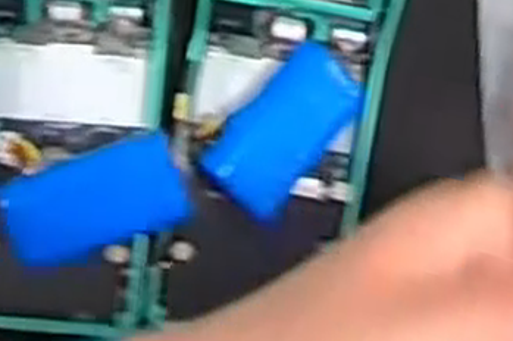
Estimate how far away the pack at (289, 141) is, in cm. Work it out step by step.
Edges: (338, 57), (228, 196)
Actual size: about 6.9 cm
Apparent size = sqrt((338 - 228)^2 + (196 - 57)^2) = 177 px
Focal length: about 1150 px
Distance from the camera = focal length * actual size / apparent size = 1150 * 6.9 / 177 = 44.8 cm
